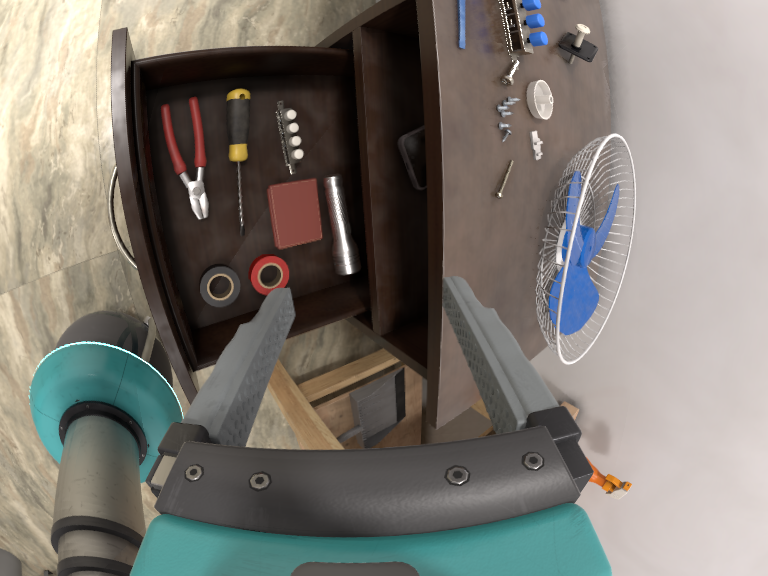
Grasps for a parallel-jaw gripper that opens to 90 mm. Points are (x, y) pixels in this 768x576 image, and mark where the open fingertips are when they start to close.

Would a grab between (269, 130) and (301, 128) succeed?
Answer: Yes

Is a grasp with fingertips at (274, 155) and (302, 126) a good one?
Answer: Yes

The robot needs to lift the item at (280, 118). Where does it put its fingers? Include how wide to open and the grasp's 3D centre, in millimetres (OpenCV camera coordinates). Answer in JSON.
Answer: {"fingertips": [[275, 139], [299, 134]], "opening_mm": 39, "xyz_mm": [-143, -225, 431]}

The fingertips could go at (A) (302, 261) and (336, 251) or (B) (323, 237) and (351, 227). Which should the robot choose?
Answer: B

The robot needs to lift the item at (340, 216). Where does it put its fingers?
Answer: [[322, 243], [355, 235]]

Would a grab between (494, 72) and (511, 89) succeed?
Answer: Yes

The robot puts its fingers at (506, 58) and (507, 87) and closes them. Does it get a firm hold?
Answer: No

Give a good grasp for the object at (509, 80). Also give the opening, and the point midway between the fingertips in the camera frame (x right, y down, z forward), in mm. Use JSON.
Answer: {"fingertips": [[502, 60], [516, 81]], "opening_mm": 29, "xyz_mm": [122, -211, 250]}

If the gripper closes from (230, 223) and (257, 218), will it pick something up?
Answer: No

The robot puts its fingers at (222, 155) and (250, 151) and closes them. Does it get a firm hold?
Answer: Yes

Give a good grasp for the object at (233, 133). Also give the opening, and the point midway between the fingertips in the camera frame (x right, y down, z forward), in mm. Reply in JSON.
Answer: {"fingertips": [[217, 144], [256, 139]], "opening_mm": 58, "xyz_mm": [-207, -206, 393]}

